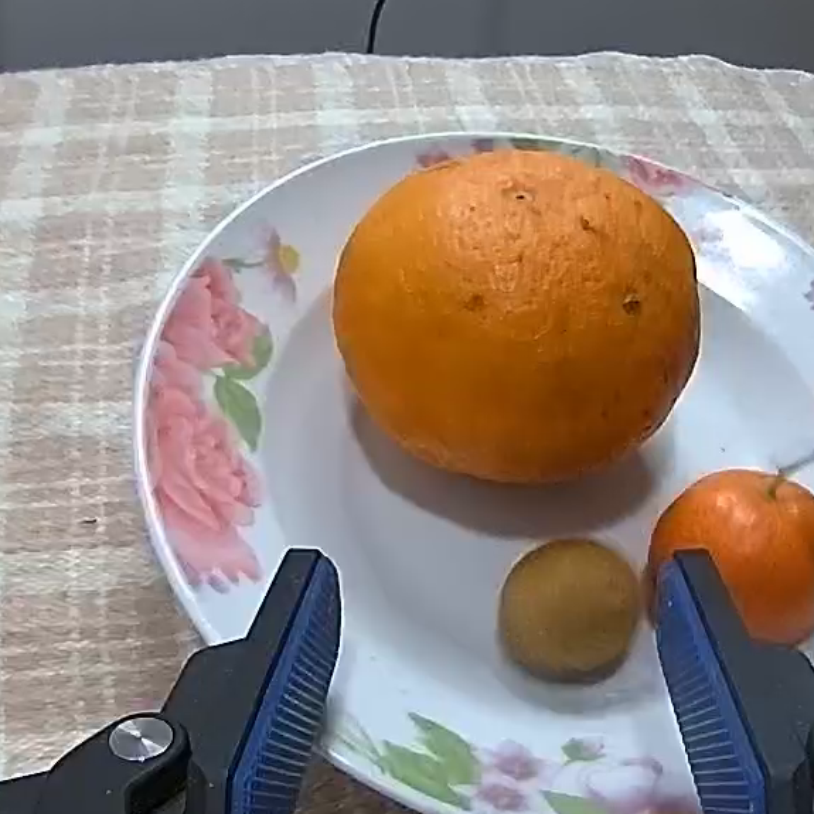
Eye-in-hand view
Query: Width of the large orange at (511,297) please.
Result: 2.8 inches
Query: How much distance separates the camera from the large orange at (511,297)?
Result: 6.0 inches
